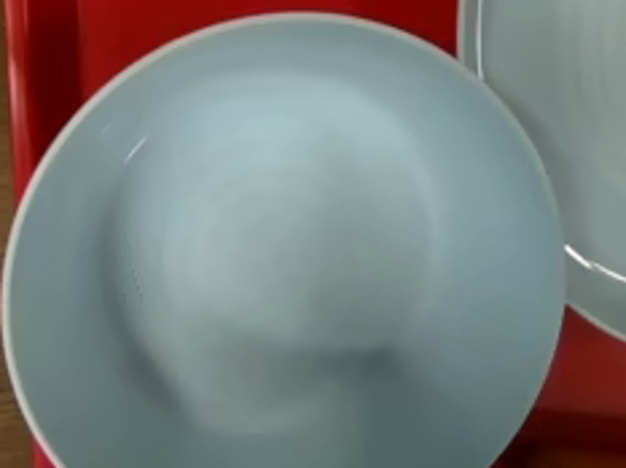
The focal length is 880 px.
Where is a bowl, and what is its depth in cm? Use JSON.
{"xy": [283, 294], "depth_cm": 22.8}
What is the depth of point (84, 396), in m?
0.194
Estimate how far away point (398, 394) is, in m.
0.224
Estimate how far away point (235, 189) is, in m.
0.220
